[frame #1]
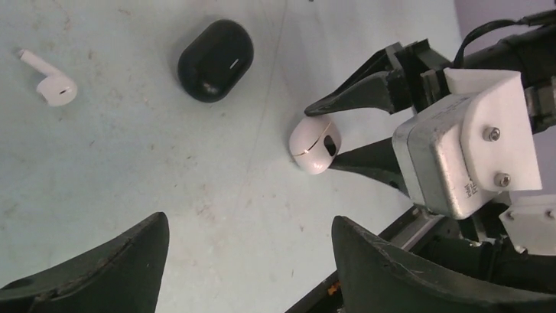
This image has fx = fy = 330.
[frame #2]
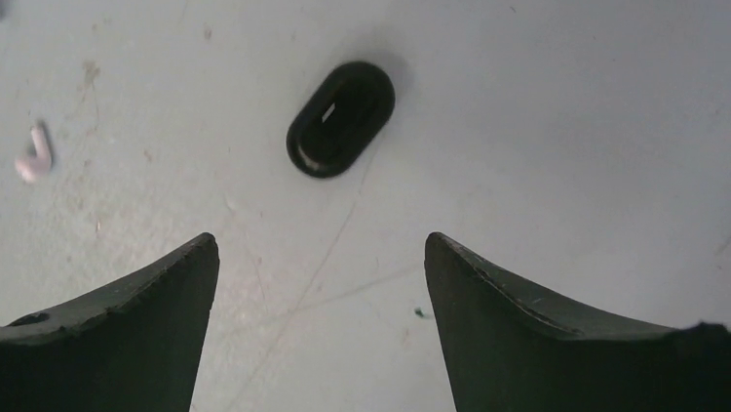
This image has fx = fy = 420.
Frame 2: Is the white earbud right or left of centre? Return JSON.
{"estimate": "left"}
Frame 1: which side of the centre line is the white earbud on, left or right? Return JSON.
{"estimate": "left"}
